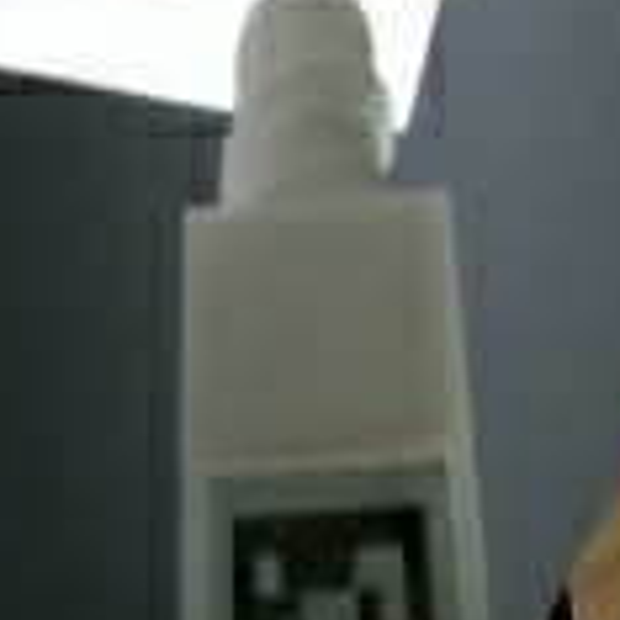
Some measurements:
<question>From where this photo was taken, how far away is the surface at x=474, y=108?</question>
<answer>Approximately 26.4cm</answer>
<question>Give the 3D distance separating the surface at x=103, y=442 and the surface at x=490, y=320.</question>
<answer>Approximately 15.1cm</answer>
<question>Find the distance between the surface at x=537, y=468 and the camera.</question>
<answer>Approximately 35.8cm</answer>
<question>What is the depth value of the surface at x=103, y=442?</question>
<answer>Approximately 32.6cm</answer>
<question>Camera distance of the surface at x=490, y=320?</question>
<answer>Approximately 31.1cm</answer>
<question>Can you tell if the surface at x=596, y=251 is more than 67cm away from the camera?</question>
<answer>No</answer>
